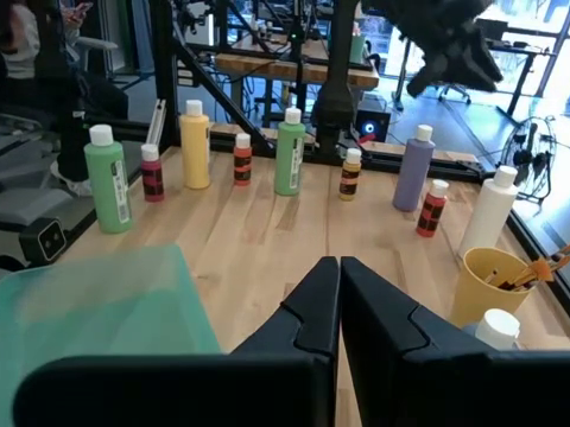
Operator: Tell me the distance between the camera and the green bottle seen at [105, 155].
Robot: Around 53.3 centimetres.
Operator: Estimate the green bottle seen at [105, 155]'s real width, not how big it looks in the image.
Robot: Around 5.0 centimetres, I'd say.
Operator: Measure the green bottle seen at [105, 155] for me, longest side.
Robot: About 16.3 centimetres, I think.
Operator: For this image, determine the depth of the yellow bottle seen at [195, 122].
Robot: Close to 66.5 centimetres.
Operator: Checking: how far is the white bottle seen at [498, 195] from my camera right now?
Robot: About 55.7 centimetres.
